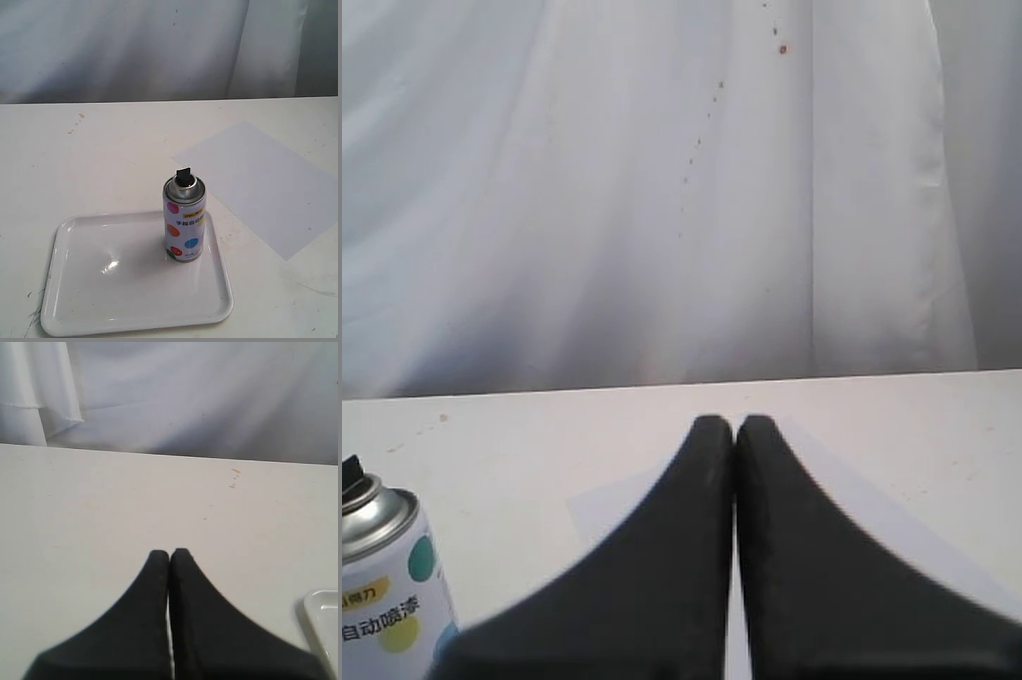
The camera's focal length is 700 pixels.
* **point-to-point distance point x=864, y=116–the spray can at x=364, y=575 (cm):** 59.8
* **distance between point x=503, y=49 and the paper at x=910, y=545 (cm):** 63.0
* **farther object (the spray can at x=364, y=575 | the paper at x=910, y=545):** paper
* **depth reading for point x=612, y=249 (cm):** 79.6
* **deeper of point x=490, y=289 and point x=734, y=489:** point x=490, y=289
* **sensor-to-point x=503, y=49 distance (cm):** 74.9
